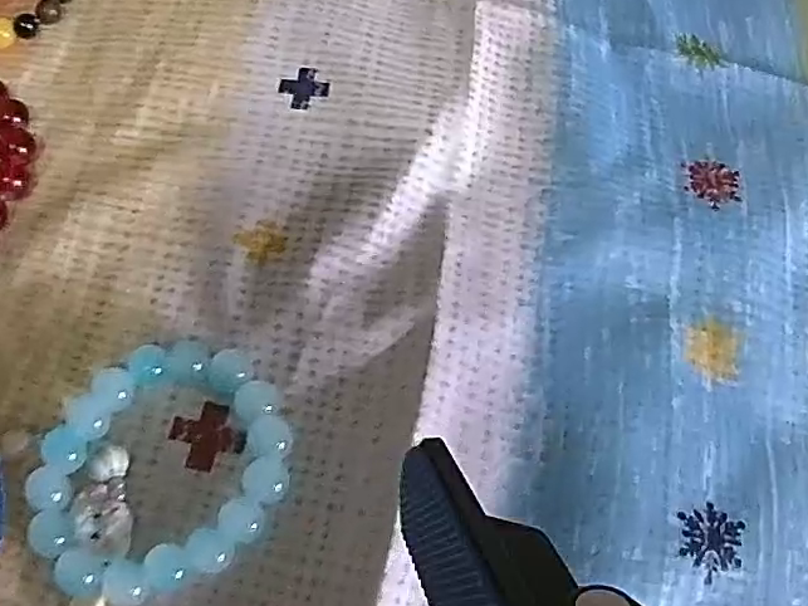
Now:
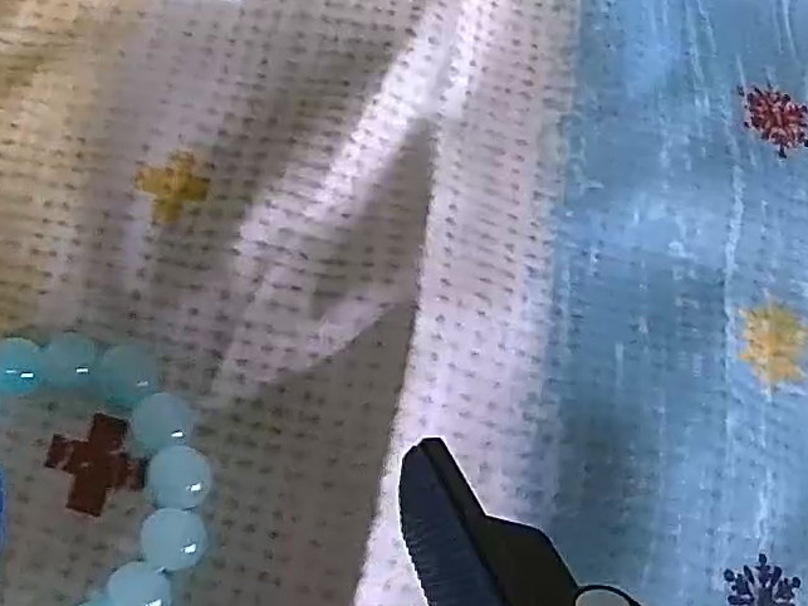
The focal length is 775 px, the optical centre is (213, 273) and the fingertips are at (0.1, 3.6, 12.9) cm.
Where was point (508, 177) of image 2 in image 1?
[501, 234]
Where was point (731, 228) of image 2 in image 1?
[674, 263]
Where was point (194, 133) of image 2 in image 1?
[274, 206]
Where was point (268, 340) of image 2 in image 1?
[331, 345]
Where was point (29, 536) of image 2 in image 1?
[155, 488]
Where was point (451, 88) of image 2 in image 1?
[459, 172]
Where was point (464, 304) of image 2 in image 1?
[470, 321]
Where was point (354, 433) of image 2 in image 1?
[393, 405]
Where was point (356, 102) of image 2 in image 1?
[391, 182]
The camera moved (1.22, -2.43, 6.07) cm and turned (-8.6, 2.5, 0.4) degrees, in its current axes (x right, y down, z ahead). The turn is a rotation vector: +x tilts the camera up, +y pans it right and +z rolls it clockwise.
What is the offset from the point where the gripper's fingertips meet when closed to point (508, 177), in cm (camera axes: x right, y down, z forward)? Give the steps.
Same point in image 1: (501, 234)
Lens distortion: significant, but it mostly cancels in the depth
Corrected for the turn = (501, 234) rotated by (8.6, -2.5, -0.4) degrees = (467, 115)
Shift in y = 115 - 177 = -62 px
Pixels from centre = 115 - 273 = -158 px
Depth = (focal length × move down - pixels from centre × move ahead) / shift = (775 × (-2.43) - (-158) × 6.07) / (-62) = (-1883.25 - (-959.06)) / (-62) = -924.19 / (-62) = 14.9 cm
Right of the camera ≈ 6.0 cm
Down from the camera ≈ -1.9 cm
From the fingertips = (right, down, depth) - fingertips = (6.0, -1.9, 14.9) - (0.1, 3.6, 12.9) = (5.9, -5.5, 2.0) cm
Between the fingers? no
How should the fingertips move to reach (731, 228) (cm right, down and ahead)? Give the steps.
Same point in image 1: (674, 263)
Lens distortion: too large to triangulate
Depth ≈ 14.7 cm
Right of the camera ≈ 11.8 cm
Down from the camera ≈ -1.0 cm
From the fingertips = (right, down, depth) - fingertips = (11.8, -1.0, 14.7) - (0.1, 3.6, 12.9) = (11.7, -4.6, 1.8) cm
Between the fingers? no
